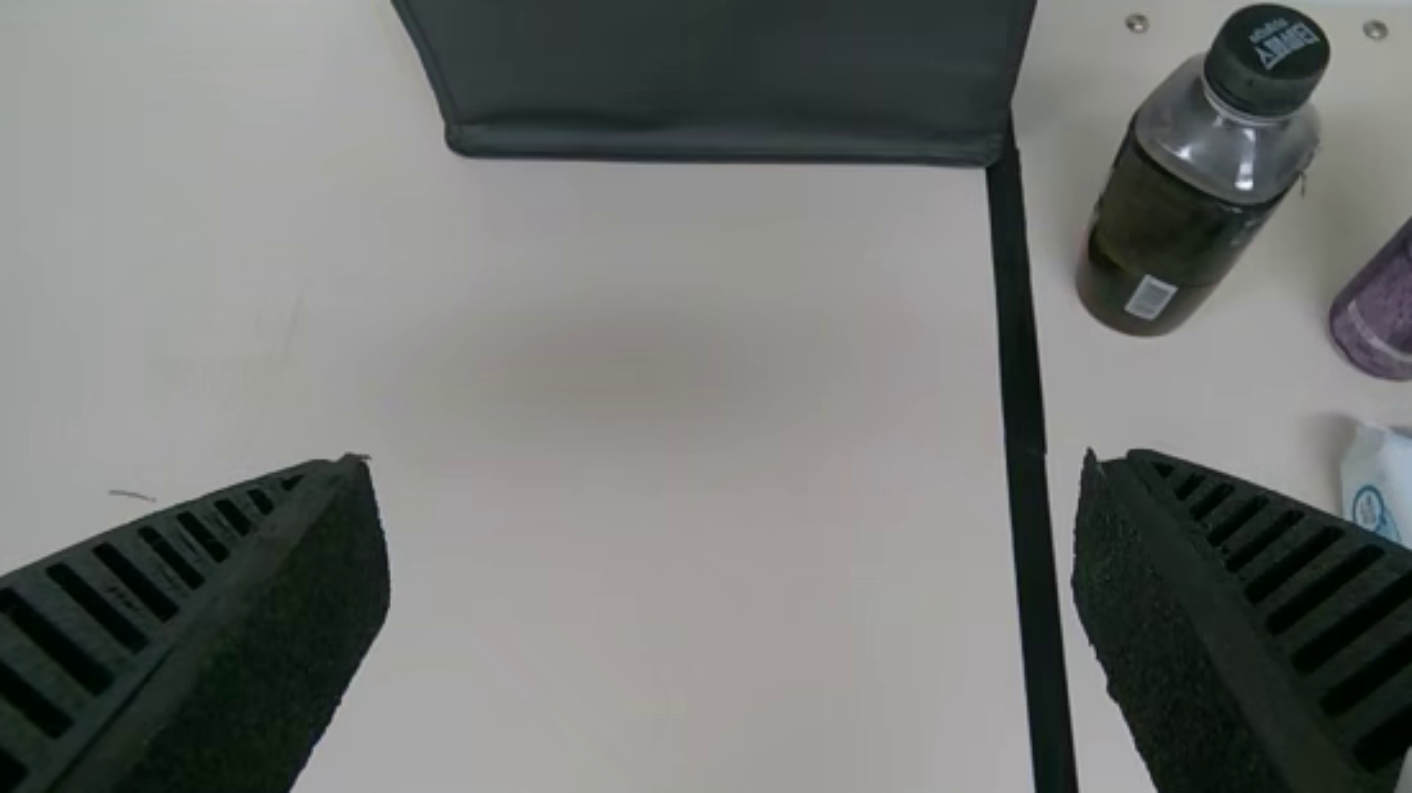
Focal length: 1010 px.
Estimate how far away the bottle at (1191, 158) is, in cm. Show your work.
Physical span ≈ 6.7 cm
Edge pixels: (1136, 117), (1267, 216)
Apparent span = √((1267 - 1136)² + (216 - 117)²) = 164 px
Depth = focal length × physical span / apparent span = 1010 × 6.7 / 164 = 41.3 cm
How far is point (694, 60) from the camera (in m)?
0.492
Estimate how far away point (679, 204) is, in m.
0.536
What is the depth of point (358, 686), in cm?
42.5
